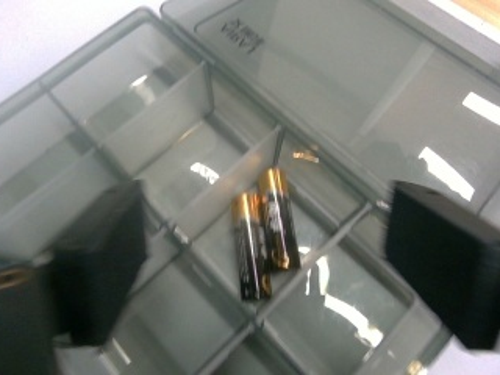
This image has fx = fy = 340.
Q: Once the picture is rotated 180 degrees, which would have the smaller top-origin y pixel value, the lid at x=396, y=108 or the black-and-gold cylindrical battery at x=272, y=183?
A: the black-and-gold cylindrical battery
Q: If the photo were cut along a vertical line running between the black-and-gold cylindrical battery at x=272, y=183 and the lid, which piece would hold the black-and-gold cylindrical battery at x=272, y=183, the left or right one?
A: left
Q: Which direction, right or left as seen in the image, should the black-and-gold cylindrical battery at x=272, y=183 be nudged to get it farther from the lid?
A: left
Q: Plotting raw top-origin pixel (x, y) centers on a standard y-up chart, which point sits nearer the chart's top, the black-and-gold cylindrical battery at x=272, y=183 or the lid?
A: the black-and-gold cylindrical battery
